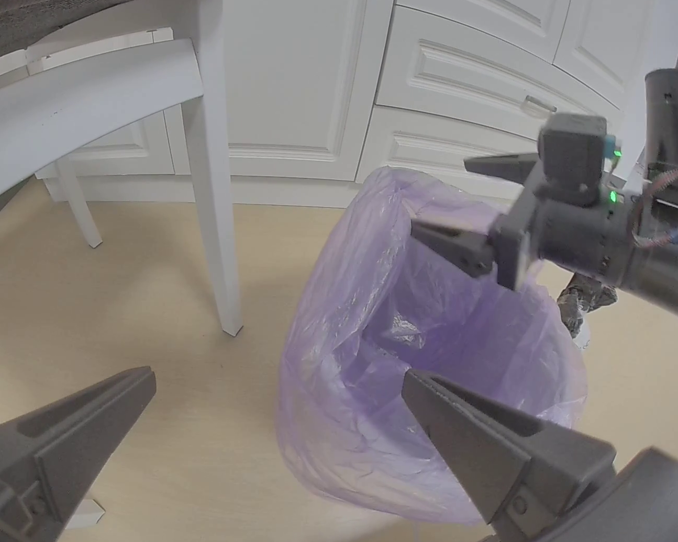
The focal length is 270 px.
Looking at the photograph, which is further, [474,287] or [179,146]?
[179,146]

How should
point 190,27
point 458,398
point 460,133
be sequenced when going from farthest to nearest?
point 460,133
point 190,27
point 458,398

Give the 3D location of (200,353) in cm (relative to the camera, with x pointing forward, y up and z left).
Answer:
(36.3, -13.0, 20.0)

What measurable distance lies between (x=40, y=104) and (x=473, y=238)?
0.243 m

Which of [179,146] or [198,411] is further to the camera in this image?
[179,146]

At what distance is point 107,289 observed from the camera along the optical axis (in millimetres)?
373

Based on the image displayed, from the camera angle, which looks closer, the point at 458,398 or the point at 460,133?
the point at 458,398

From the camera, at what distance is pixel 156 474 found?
24.5 cm

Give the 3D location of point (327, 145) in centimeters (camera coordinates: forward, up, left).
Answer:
(51.4, 25.2, 1.6)

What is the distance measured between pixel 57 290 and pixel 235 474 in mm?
453

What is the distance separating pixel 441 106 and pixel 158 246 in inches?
25.23

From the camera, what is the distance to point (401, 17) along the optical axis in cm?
33.9

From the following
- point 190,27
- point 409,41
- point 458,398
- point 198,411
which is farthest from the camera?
point 409,41

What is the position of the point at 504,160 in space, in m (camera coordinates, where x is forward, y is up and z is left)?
(0.222, 0.094, -0.155)

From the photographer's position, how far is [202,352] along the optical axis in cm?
36.5

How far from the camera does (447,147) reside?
22.25 inches

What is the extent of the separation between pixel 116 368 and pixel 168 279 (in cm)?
18.0

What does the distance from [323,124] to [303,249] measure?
0.826ft

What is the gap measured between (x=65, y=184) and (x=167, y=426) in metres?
0.435

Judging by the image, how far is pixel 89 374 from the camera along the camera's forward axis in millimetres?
283

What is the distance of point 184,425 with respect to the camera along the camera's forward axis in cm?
29.6

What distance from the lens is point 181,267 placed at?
1.470ft

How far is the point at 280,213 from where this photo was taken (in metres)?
0.605
